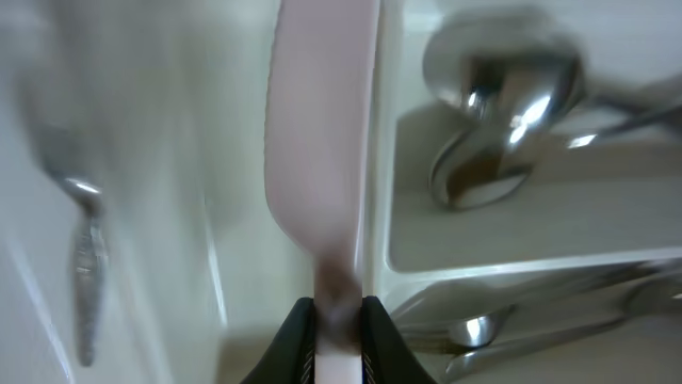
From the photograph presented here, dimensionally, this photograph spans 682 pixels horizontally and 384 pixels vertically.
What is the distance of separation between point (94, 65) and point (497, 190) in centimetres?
16.9

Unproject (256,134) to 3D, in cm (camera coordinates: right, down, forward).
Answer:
(-3.5, -2.3, 14.0)

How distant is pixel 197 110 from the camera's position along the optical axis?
133mm

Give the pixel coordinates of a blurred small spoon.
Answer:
(86,256)

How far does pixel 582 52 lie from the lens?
143 millimetres

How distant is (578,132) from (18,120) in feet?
0.747

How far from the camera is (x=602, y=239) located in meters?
0.142

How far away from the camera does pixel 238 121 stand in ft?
0.448

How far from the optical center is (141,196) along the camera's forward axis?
14.4 cm

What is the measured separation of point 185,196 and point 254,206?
2.9cm

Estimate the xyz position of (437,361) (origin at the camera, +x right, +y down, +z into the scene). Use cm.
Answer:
(5.5, 9.6, 19.7)

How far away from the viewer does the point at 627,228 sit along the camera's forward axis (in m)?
0.146

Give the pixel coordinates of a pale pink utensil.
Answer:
(321, 140)

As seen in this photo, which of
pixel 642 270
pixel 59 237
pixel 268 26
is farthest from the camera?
pixel 642 270

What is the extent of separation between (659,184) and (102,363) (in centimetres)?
29.0

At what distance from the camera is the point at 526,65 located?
135 millimetres

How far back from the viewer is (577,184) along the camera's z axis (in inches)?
6.47

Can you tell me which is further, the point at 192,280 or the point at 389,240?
the point at 192,280

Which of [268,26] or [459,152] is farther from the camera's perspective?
[459,152]
